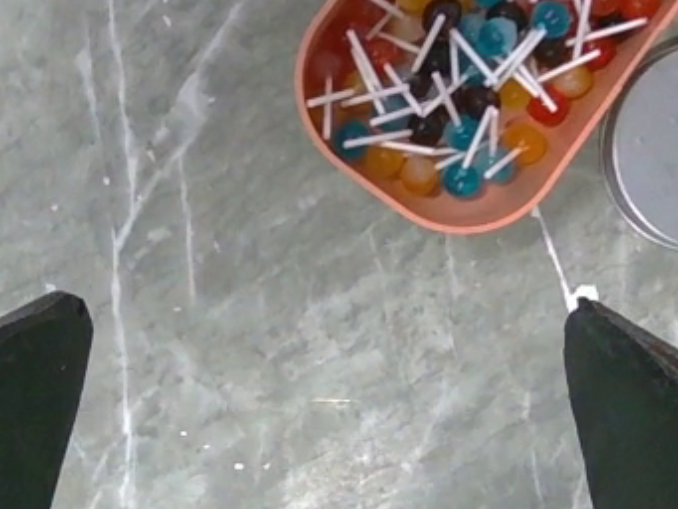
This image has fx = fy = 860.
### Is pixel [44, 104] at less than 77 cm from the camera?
yes

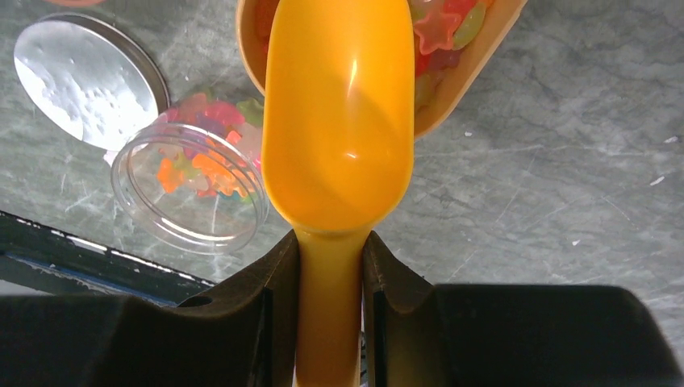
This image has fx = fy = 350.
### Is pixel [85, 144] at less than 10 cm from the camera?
no

